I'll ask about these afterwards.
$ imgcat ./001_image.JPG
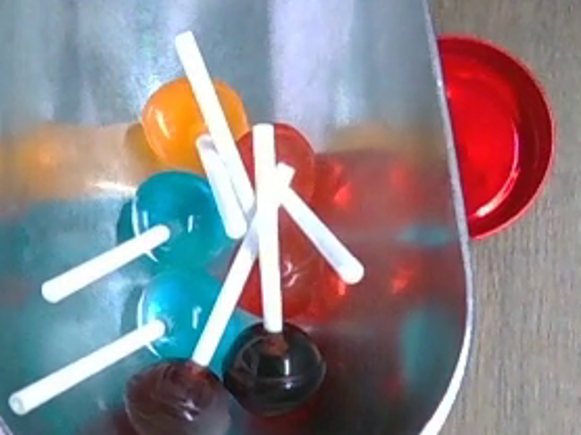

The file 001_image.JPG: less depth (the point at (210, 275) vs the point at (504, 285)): The point at (210, 275)
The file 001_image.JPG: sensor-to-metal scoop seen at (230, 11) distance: 132 mm
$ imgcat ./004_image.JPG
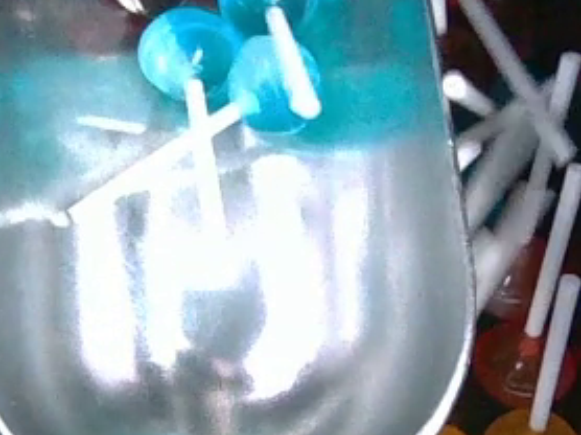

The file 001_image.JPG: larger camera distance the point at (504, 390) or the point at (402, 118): The point at (504, 390)
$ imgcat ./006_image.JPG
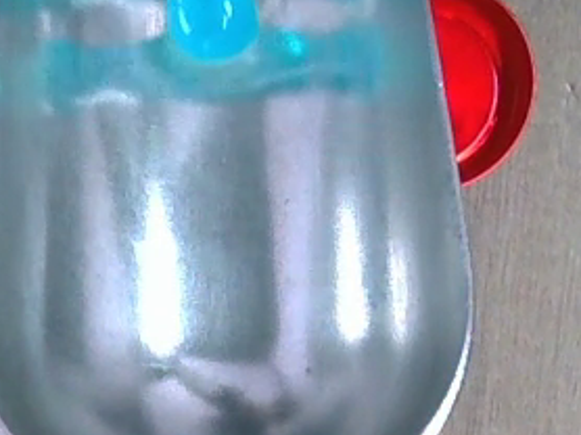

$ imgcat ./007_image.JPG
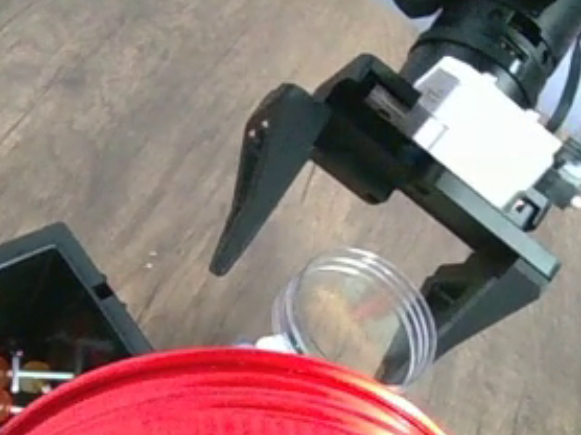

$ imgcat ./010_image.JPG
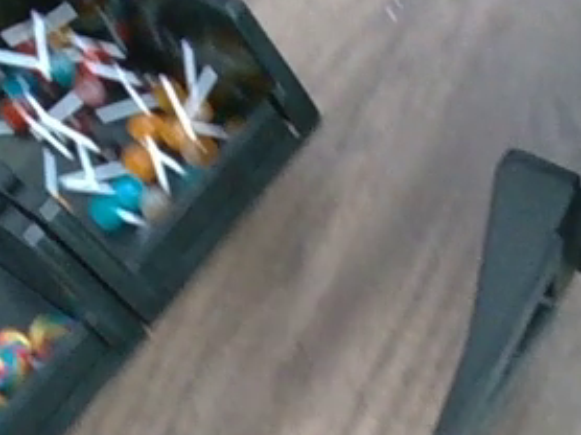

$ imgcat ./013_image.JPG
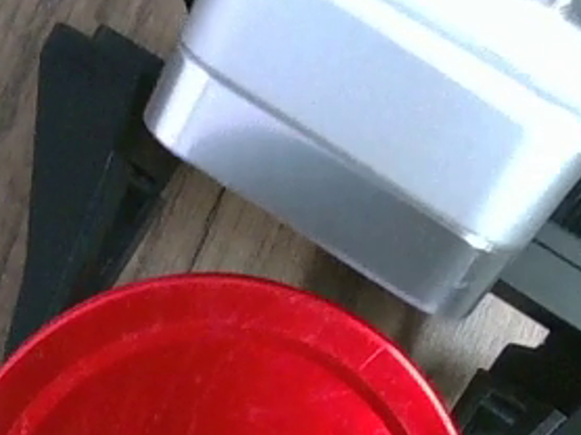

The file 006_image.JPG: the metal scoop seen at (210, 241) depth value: 111 mm
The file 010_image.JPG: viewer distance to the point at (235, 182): 338 mm
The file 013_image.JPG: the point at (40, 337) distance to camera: 92 mm
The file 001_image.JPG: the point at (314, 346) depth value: 110 mm
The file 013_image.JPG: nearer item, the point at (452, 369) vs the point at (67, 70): The point at (67, 70)
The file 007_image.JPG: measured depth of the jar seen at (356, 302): 325 mm
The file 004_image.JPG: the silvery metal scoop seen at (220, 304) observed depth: 107 mm
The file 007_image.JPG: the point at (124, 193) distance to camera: 450 mm
